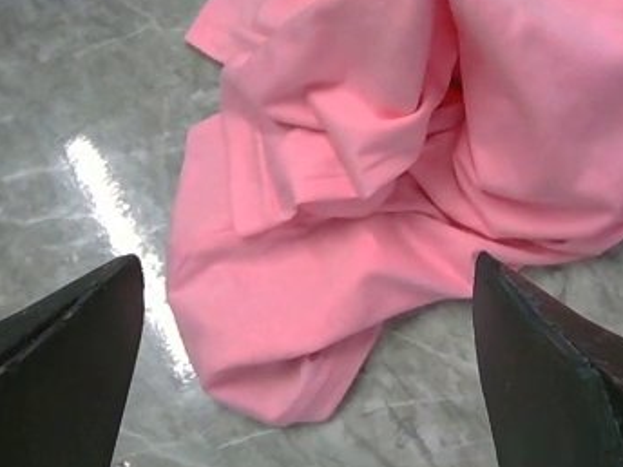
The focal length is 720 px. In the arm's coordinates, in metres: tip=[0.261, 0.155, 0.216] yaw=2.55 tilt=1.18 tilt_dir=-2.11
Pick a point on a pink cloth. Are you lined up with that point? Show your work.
Pink cloth: at (450, 91)
Going straight down, the gripper lands at: (375, 347)
Gap right in the picture: about 0.039 m
Gap up in the picture: about 0.106 m
Picture right, in the arm's axes = (cos(yaw), sin(yaw)) = (cos(2.55), sin(2.55)) = (-0.830, 0.558)
Picture up, in the arm's axes = (-sin(yaw), cos(yaw)) = (-0.558, -0.830)
Move = gap right * picture right + gap up * picture up = 0.039 * (-0.830, 0.558) + 0.106 * (-0.558, -0.830) = (-0.092, -0.066) m
Target = tip + move = (0.261, 0.155) + (-0.092, -0.066) = (0.169, 0.089) m
Length of the move = sqrt((-0.092)^2 + (-0.066)^2) = 0.113 m
Lined up (within 0.02 m)? 0.113 >= 0.02, so no
